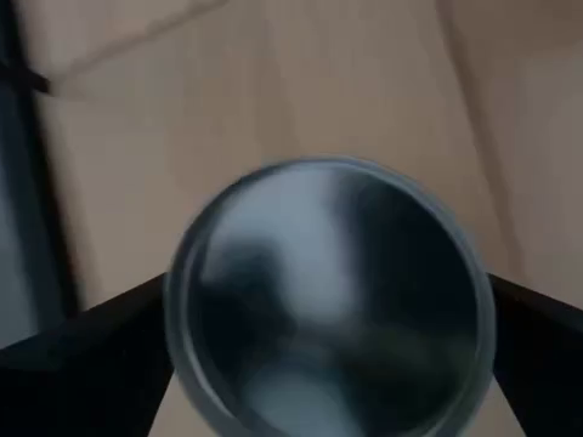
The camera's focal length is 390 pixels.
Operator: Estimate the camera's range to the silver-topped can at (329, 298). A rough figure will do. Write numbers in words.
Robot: eight centimetres
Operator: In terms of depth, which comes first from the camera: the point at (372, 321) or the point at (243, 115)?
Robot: the point at (372, 321)
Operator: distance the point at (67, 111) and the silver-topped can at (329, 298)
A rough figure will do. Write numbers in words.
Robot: twenty-two centimetres
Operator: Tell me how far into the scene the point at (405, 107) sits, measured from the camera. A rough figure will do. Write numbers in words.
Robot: sixteen centimetres
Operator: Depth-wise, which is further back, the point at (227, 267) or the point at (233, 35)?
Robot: the point at (233, 35)
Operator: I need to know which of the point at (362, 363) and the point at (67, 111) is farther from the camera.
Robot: the point at (67, 111)
